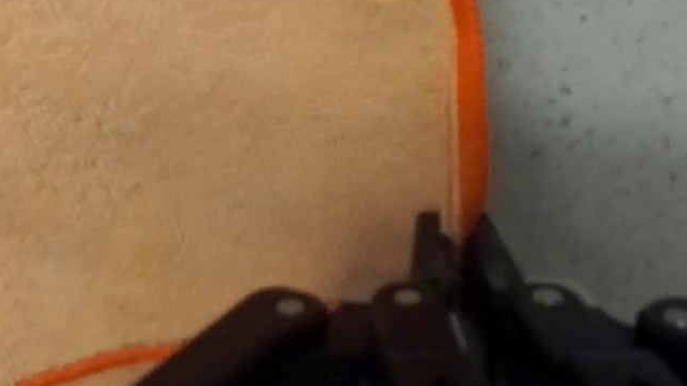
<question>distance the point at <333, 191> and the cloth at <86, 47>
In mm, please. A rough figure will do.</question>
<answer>approximately 65 mm</answer>
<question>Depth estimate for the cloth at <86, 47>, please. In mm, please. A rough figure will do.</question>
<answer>approximately 170 mm</answer>
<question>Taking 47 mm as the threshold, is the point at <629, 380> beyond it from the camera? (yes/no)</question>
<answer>yes</answer>
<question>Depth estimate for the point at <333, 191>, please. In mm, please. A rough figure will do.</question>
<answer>approximately 188 mm</answer>
